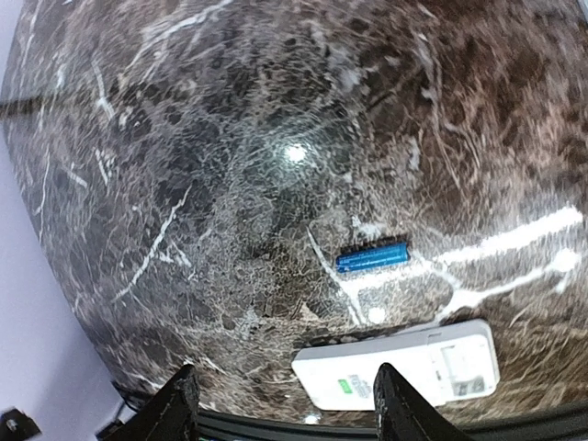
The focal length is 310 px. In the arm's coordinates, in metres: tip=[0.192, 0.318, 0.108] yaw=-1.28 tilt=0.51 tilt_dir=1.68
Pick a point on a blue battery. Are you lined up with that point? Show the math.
Blue battery: pixel (390, 254)
Where the gripper would land: (366, 265)
Error right in the picture ≈ 0.012 m
Error up in the picture ≈ 0.009 m
Picture right, in the arm's axes = (cos(yaw), sin(yaw)) = (cos(-1.28), sin(-1.28)) = (0.287, -0.958)
Picture up, in the arm's axes = (-sin(yaw), cos(yaw)) = (0.958, 0.287)
Move = error right * picture right + error up * picture up = 0.012 * (0.287, -0.958) + 0.009 * (0.958, 0.287) = (0.012, -0.009) m
Target = tip + move = (0.192, 0.318) + (0.012, -0.009) = (0.204, 0.309) m
Length of the move = sqrt(0.012^2 + (-0.009)^2) = 0.015 m
Lined up (within 0.02 m)? 0.015 < 0.02, so yes
